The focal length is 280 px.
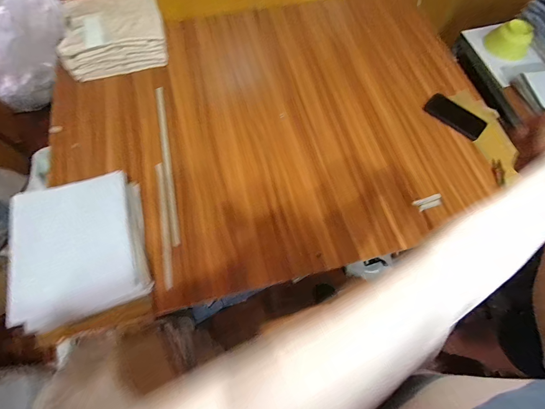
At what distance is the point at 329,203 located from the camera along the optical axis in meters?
0.688

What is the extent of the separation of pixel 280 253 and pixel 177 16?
2.771 ft

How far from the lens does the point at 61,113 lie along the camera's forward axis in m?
0.788

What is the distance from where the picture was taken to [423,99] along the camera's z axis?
809 millimetres

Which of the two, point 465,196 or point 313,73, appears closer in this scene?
point 465,196

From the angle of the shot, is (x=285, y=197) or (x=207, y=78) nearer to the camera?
(x=285, y=197)

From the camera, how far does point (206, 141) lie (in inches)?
29.69

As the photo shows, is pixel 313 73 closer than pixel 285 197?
No

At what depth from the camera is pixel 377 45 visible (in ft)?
2.964

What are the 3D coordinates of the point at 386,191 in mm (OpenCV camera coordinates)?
(289, -33, 696)

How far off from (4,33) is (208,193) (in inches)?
71.26

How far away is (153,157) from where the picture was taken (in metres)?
0.734

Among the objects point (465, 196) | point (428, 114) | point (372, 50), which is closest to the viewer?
point (465, 196)

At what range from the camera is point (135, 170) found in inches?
28.18

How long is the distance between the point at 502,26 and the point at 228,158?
3.185 ft

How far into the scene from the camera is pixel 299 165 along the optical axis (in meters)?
0.726

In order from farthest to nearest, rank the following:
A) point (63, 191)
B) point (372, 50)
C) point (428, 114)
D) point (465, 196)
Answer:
point (372, 50) → point (428, 114) → point (465, 196) → point (63, 191)

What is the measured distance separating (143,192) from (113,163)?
4.62 inches

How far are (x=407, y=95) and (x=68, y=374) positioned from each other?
4.028 ft

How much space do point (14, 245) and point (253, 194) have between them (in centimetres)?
47.3

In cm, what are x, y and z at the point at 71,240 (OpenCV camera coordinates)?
(-40.3, 7.3, 57.6)

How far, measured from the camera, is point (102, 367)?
2.514 feet

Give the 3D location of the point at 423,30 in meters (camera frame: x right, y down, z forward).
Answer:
(0.516, -0.591, 0.933)
